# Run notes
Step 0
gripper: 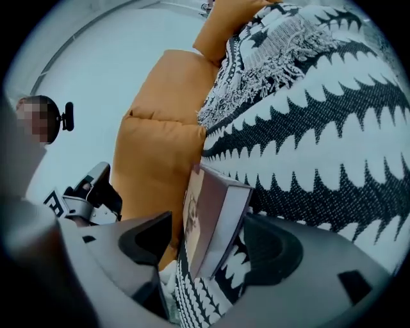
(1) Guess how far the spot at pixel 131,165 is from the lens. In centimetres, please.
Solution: 30.9 centimeters
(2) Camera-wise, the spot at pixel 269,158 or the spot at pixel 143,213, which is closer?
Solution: the spot at pixel 269,158
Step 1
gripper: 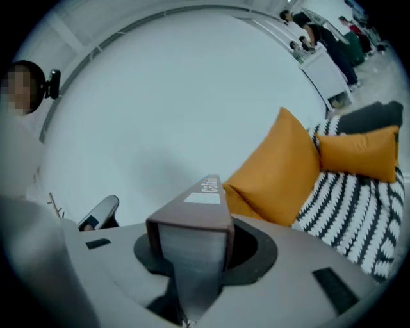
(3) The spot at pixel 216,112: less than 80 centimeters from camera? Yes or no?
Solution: yes
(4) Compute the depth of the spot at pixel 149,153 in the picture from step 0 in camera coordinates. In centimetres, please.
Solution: 31.1 centimeters
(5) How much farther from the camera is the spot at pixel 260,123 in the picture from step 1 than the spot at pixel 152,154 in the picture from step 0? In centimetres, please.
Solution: 26.9 centimeters
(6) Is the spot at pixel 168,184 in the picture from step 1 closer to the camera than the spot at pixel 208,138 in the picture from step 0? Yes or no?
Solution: no
